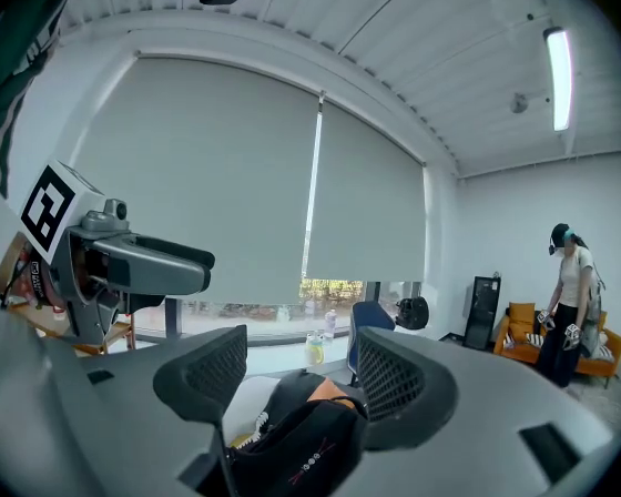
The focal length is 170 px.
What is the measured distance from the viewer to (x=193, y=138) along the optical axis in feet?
2.893

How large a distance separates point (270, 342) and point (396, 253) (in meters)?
1.657

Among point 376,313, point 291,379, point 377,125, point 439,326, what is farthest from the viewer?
point 439,326

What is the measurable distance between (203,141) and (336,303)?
1835mm

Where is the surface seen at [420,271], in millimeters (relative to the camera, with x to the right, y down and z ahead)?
(1612, 335, 2245)

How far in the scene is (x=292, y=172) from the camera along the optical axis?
4.115 feet

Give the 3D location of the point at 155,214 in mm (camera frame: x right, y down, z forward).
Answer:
(-977, -212, 798)

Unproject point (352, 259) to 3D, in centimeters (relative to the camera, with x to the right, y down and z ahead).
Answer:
(38.8, 9.9, 155.1)

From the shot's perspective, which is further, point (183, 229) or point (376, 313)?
point (376, 313)

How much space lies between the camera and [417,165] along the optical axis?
2304 millimetres

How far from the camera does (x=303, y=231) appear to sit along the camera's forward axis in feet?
4.278

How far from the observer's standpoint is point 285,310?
54.51 inches

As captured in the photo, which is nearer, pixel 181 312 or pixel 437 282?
pixel 181 312

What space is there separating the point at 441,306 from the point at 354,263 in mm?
1740

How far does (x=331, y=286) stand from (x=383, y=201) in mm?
1108

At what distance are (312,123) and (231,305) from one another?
5.715 feet

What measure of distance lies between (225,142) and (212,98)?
1.503 feet

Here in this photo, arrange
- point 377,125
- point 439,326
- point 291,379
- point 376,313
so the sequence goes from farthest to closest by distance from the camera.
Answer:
point 439,326 → point 377,125 → point 376,313 → point 291,379

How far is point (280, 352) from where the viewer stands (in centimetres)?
118.1

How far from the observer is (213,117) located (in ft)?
3.067

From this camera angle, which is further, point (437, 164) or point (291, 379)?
point (437, 164)

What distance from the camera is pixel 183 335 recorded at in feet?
3.082

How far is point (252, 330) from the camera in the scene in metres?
1.253
